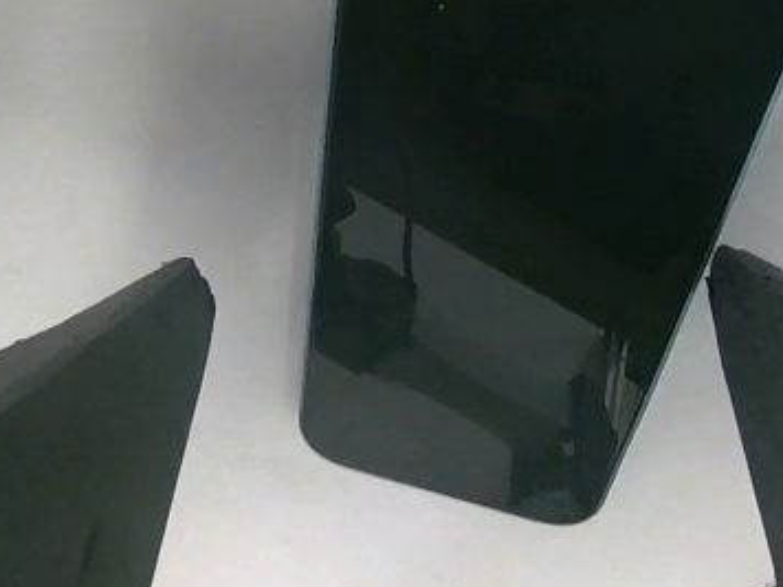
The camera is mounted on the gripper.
Input: what's the forward distance to the phone from the fingertips along the gripper's axis
Output: 0.013 meters forward.
Input: For alignment with the phone, would you move the gripper left or right?
Output: Right.
